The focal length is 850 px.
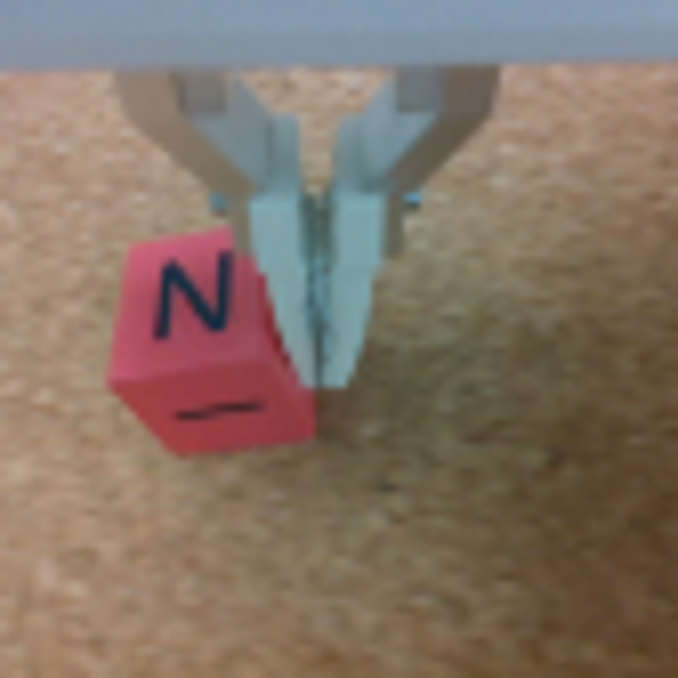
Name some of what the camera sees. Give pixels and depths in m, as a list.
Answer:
- cork desk (528, 488): 0.169 m

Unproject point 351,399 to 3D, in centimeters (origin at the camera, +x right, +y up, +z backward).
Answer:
(0.1, -1.3, -18.9)

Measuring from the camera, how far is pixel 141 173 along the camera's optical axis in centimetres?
24.3

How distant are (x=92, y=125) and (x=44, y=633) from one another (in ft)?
0.496

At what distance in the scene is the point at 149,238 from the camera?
0.229 m

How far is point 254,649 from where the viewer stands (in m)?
0.165

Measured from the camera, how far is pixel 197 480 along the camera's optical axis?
187mm

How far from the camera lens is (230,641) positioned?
166 mm

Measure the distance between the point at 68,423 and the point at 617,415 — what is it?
0.409ft

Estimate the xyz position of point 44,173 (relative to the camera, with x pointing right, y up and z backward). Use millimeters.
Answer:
(-89, 49, -252)

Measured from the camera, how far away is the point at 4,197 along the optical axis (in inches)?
9.85

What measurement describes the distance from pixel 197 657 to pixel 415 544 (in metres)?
0.048

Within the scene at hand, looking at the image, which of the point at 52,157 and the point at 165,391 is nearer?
the point at 165,391

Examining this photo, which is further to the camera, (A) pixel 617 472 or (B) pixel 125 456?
(B) pixel 125 456

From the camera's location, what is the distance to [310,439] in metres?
0.185

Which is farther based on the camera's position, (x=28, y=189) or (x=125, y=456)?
(x=28, y=189)

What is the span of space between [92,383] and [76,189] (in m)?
0.068

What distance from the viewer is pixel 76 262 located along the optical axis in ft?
0.755
